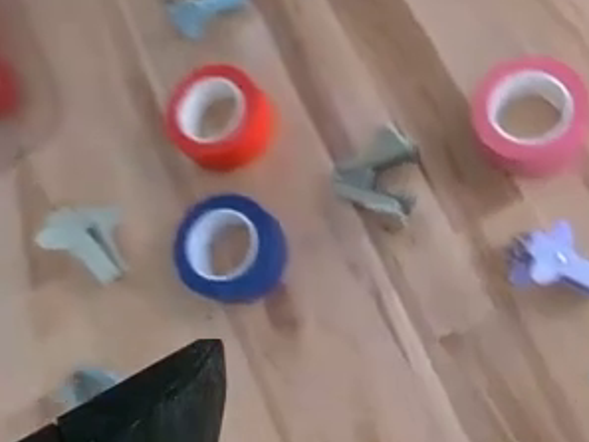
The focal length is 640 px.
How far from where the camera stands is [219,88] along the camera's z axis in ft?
1.363

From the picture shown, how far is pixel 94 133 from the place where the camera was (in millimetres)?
462

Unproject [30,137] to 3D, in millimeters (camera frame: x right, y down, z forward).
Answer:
(-185, -58, 479)

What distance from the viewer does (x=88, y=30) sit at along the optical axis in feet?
1.619

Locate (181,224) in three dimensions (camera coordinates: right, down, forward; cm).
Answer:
(-6.5, 0.3, 38.9)

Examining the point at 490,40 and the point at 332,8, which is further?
the point at 332,8

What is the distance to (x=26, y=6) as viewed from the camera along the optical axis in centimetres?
52.1

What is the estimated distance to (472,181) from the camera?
1.194ft

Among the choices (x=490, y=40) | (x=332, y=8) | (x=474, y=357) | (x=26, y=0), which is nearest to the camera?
(x=474, y=357)

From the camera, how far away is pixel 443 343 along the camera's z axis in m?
0.343

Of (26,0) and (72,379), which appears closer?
(72,379)

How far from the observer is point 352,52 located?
415 millimetres

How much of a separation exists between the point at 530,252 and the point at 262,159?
18.3 centimetres

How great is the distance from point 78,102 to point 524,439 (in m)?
0.370

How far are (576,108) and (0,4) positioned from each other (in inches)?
17.27

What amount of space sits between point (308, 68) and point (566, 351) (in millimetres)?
236

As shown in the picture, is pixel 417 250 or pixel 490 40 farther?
pixel 490 40

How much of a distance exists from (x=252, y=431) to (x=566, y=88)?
258 mm

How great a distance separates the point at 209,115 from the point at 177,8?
79 mm

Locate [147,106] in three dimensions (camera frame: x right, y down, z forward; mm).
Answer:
(-98, -78, 455)

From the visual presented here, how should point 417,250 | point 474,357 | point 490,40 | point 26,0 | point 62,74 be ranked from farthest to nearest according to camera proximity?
point 26,0
point 62,74
point 490,40
point 417,250
point 474,357

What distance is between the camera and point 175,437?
85 mm

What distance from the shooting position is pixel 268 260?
37.1 cm
